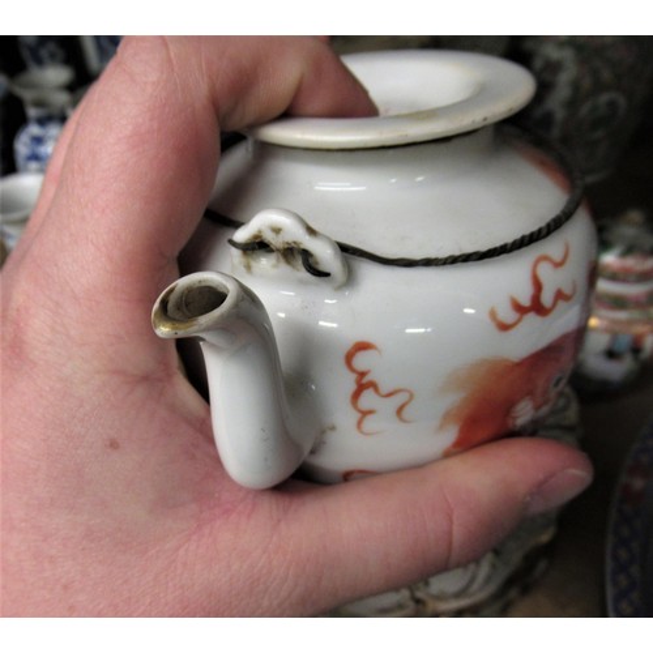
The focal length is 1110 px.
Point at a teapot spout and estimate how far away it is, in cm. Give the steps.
Location: (240, 376)
Edge pixels: (193, 274), (285, 478)
Size in pixels = √((285 - 193)² + (478 - 274)²) = 224 px
Actual size ≈ 4.4 cm
Distance from the camera = focal length · actual size / size in pixels = 1110 · 4.4 / 224 = 21.8 cm
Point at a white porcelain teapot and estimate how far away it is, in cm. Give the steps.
Location: (384, 278)
Edge pixels: (220, 455), (533, 82)
Size in pixels = √((533 - 220)² + (455 - 82)²) = 487 px
Actual size ≈ 10.6 cm
Distance from the camera = focal length · actual size / size in pixels = 1110 · 10.6 / 487 = 24.2 cm
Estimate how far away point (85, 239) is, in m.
0.235
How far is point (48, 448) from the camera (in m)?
0.237
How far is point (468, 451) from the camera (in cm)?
26.2
